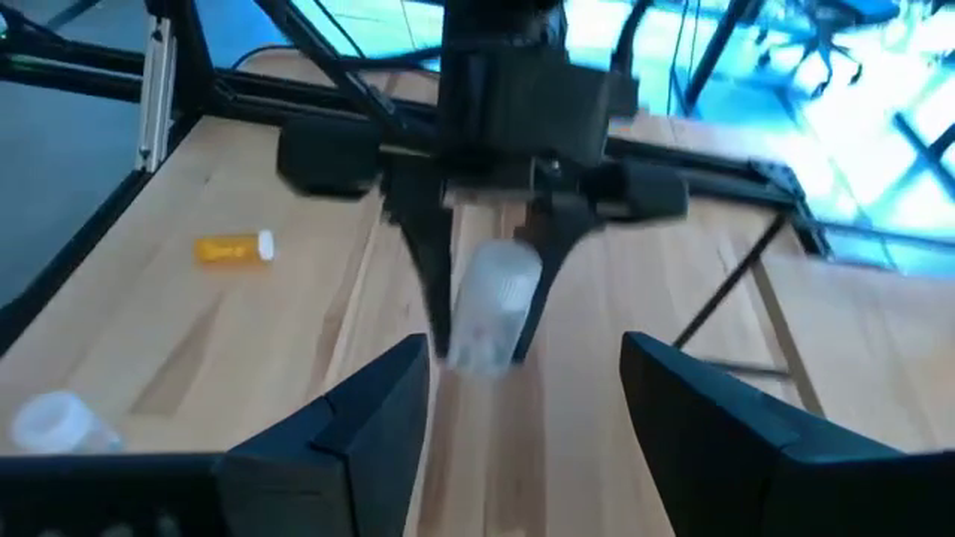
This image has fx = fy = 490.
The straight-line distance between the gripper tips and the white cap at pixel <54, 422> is 30 cm.
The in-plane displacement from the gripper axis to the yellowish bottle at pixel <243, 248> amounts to 23 cm left and 8 cm down.
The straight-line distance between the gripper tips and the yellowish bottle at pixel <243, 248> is 39 cm.
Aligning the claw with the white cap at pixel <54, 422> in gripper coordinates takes 25 cm left and 12 cm down.
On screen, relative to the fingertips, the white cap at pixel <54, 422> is lower.
